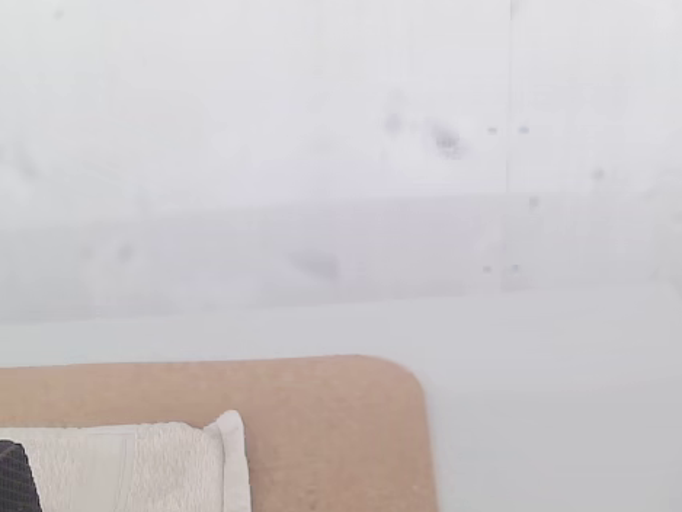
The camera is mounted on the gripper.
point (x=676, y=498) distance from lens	34 cm
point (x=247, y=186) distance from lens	76 cm
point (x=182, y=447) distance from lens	40 cm
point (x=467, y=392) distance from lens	43 cm
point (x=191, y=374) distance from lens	45 cm
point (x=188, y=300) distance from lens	83 cm
